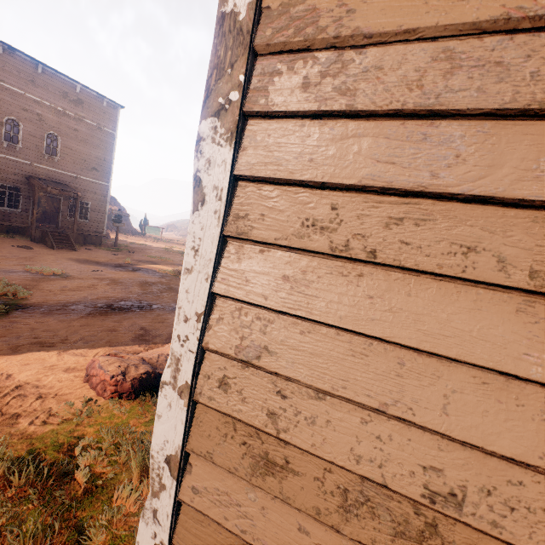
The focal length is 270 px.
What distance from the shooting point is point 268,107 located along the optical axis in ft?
2.98

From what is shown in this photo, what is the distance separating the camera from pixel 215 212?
0.97m

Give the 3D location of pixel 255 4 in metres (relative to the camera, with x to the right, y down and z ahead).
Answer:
(-0.06, -0.88, 0.90)

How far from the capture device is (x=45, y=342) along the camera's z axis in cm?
544

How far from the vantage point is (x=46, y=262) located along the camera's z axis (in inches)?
492

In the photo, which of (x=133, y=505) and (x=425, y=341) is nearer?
(x=425, y=341)

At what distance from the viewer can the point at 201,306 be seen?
1005mm

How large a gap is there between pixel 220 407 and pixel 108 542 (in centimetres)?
250

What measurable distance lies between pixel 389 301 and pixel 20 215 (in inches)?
949

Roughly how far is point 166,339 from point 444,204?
6.91 meters

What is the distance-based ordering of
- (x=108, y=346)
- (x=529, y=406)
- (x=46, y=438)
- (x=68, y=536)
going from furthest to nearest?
(x=108, y=346) > (x=46, y=438) > (x=68, y=536) > (x=529, y=406)

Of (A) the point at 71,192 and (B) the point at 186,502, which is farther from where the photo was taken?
(A) the point at 71,192

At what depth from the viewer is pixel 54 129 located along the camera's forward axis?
18.3 meters

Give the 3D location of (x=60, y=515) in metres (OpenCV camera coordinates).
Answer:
(-1.90, 2.18, 2.44)

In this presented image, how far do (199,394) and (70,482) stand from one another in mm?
2963

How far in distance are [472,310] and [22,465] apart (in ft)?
13.8

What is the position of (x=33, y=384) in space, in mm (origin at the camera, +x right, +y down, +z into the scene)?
(-3612, 1694, 4121)

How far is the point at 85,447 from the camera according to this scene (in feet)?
10.4

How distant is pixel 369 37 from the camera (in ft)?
2.60

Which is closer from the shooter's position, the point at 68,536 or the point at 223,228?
the point at 223,228

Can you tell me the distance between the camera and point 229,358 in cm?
101

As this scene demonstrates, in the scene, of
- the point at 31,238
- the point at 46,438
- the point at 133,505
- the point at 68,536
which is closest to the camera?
the point at 68,536

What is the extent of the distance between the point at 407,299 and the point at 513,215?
327mm
